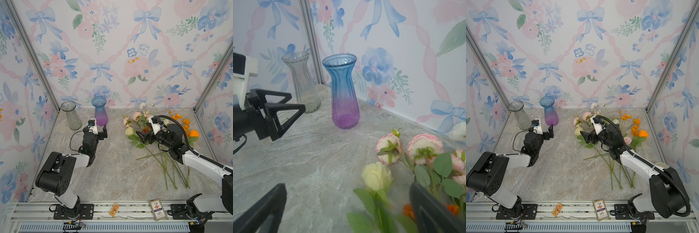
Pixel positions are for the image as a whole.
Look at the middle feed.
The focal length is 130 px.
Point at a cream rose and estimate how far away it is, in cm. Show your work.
Pixel: (375, 175)
Endpoints: (364, 181), (391, 173)
Size in pixels = sqrt((391 - 364)^2 + (181 - 173)^2) = 28 px
Physical size: about 6.6 cm
Depth = focal length * physical size / size in pixels = 130 * 6.6 / 28 = 30.6 cm
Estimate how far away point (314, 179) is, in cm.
34.7
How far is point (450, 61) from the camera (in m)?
0.345
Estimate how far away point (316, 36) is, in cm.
68.7
